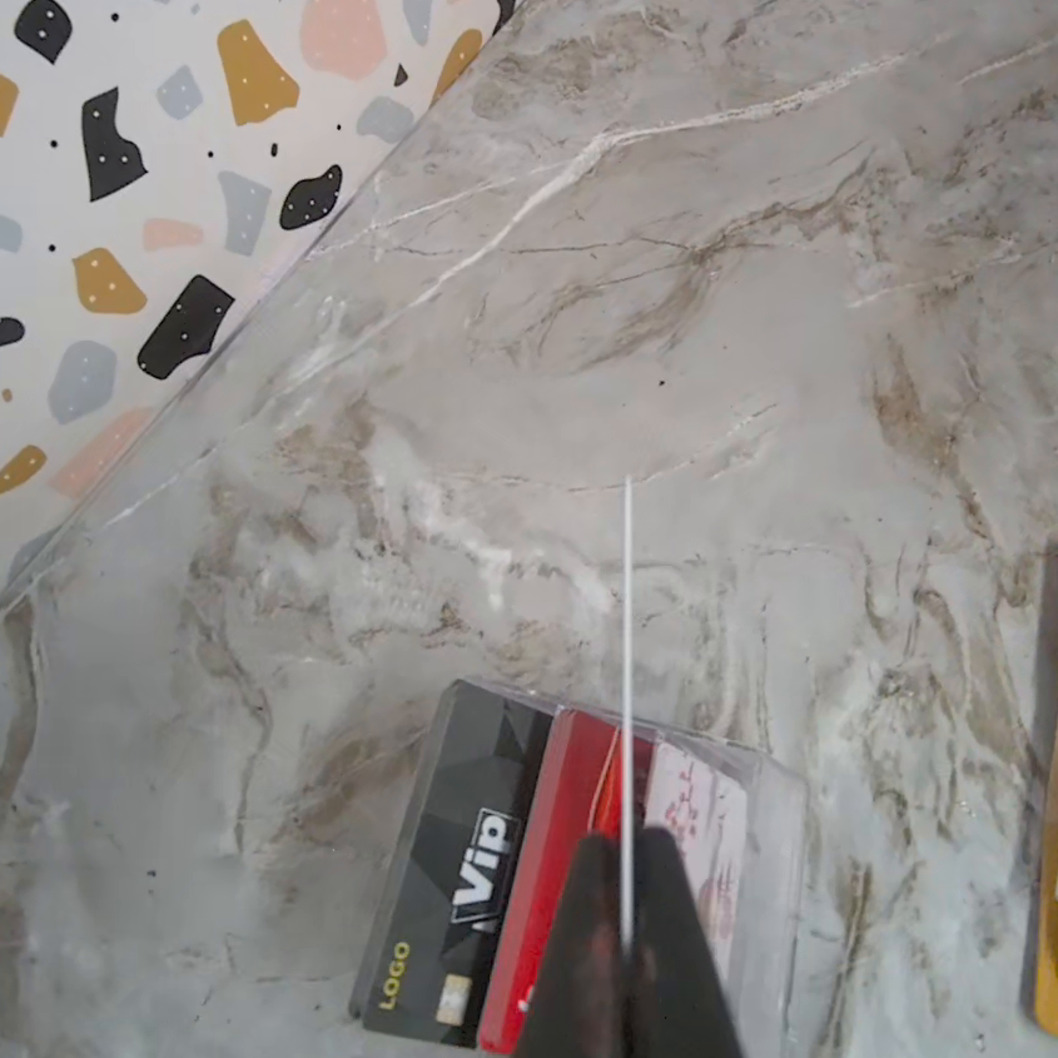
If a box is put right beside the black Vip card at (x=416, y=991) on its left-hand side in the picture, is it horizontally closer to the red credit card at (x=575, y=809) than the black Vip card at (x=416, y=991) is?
no

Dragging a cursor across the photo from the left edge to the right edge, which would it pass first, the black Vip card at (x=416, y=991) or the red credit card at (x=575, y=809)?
the black Vip card

